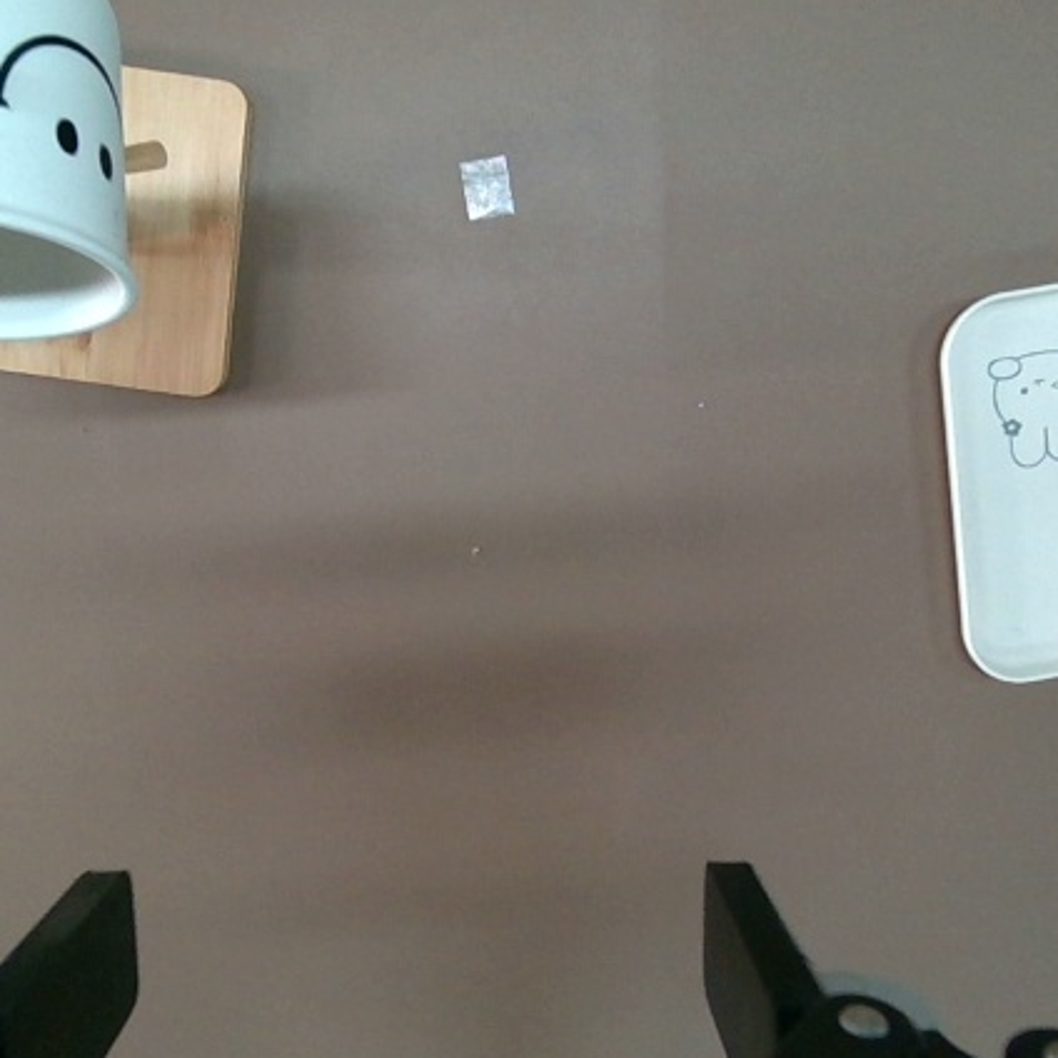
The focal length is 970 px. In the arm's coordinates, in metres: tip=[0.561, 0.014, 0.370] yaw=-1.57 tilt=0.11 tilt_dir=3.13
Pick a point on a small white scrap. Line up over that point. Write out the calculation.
Small white scrap: pixel (485, 190)
Spot straight below the gripper: (469, 499)
Gap right in the picture ≈ 0.012 m
Gap up in the picture ≈ 0.162 m
Picture right, in the arm's axes = (cos(yaw), sin(yaw)) = (cos(-1.57), sin(-1.57)) = (0.001, -1.000)
Picture up, in the arm's axes = (-sin(yaw), cos(yaw)) = (1.000, 0.001)
Move = gap right × picture right + gap up × picture up = 0.012 × (0.001, -1.000) + 0.162 × (1.000, 0.001) = (0.162, -0.012) m
Target = tip + move = (0.561, 0.014) + (0.162, -0.012) = (0.723, 0.002) m
Length of the move = √(0.162² + (-0.012)²) = 0.162 m
Lined up before the move (within 0.02 m)? 0.162 ≥ 0.02, so no
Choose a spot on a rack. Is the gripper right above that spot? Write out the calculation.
Rack: pixel (178, 238)
Spot straight below the gripper: (469, 499)
Gap right in the picture ≈ -0.147 m
Gap up in the picture ≈ 0.140 m
Picture right, in the arm's axes = (cos(yaw), sin(yaw)) = (cos(-1.57), sin(-1.57)) = (0.001, -1.000)
Picture up, in the arm's axes = (-sin(yaw), cos(yaw)) = (1.000, 0.001)
Move = gap right × picture right + gap up × picture up = -0.147 × (0.001, -1.000) + 0.140 × (1.000, 0.001) = (0.140, 0.147) m
Target = tip + move = (0.561, 0.014) + (0.140, 0.147) = (0.701, 0.161) m
Length of the move = √(0.140² + 0.147²) = 0.203 m
Lined up (within 0.02 m)? 0.203 ≥ 0.02, so no
